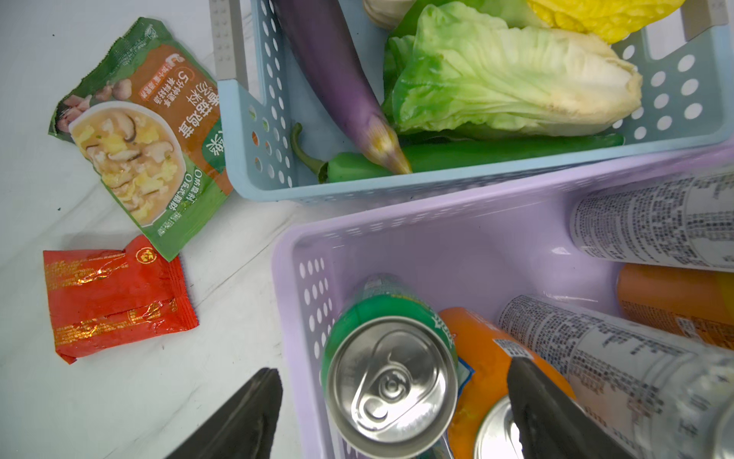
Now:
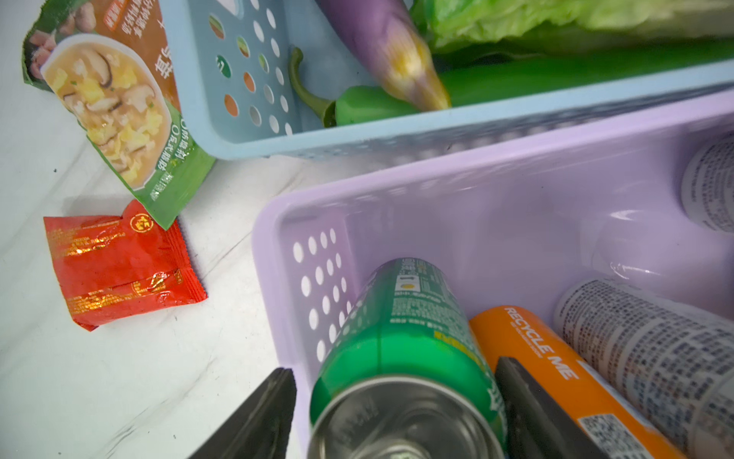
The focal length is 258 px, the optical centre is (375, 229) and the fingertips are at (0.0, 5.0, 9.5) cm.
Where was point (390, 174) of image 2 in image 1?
[372, 214]
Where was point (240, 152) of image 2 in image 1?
[267, 197]
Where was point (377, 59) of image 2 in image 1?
[362, 139]
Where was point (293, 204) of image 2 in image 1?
[304, 233]
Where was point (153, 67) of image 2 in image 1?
[177, 129]
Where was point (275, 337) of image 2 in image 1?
[284, 334]
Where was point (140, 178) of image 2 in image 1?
[149, 217]
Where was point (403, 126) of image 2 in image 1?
[380, 183]
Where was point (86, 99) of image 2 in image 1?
[108, 150]
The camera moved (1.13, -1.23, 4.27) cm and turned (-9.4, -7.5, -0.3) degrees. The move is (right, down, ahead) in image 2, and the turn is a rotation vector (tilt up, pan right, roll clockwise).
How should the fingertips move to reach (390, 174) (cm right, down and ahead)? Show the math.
In image 1: (372, 214)
Lens distortion: small, but non-square pixels can throw off triangulation
Estimated depth ≈ 9.2 cm
Right of the camera ≈ 0.5 cm
Down from the camera ≈ -1.8 cm
From the fingertips = (right, down, depth) - fingertips = (0.5, -1.8, 9.2) - (0.0, 5.0, 9.5) = (0.5, -6.8, -0.3) cm
Would the fingertips close on that exact spot? no
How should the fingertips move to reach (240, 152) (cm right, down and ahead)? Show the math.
In image 1: (267, 197)
Lens distortion: small
With the camera's turn undone = (267, 197) rotated by (9.4, 7.5, 0.3) degrees = (302, 155)
Shift in x = 302 - 240 = 62 px
Pixels from centre = 302 - 375 = -73 px
Depth = (focal length · move right - pixels from centre · move ahead) / shift = (258 · 1.13 - (-73) · 4.27) / 62 = (291.54 - (-311.71)) / 62 = 603.25 / 62 = 9.7 cm
Right of the camera ≈ -5.1 cm
Down from the camera ≈ -2.7 cm
From the fingertips = (right, down, depth) - fingertips = (-5.1, -2.7, 9.7) - (0.0, 5.0, 9.5) = (-5.1, -7.7, 0.2) cm
Would the fingertips close on that exact spot? no
